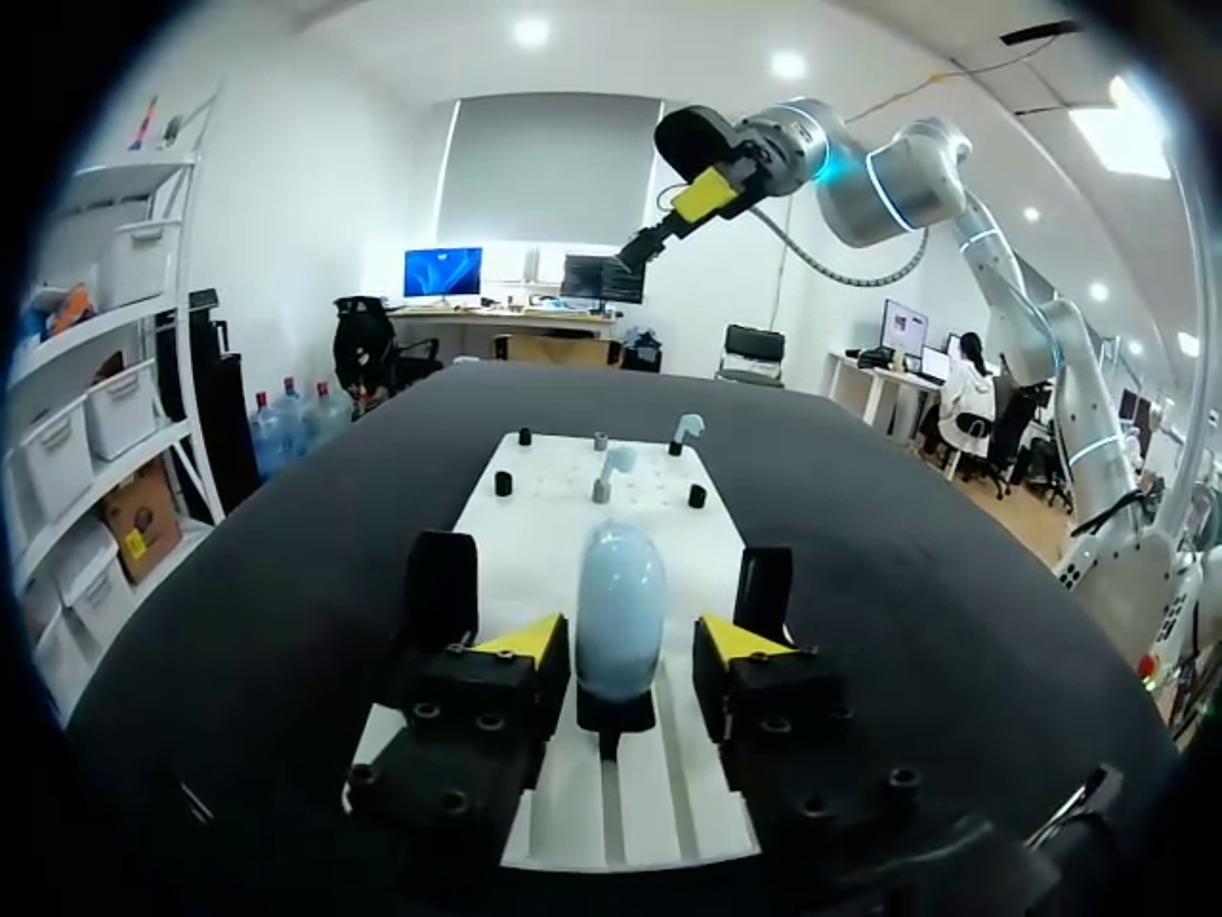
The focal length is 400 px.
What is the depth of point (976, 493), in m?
2.271
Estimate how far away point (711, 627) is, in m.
0.102
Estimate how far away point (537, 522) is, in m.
0.220
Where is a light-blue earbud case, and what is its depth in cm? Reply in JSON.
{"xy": [621, 608], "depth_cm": 8.9}
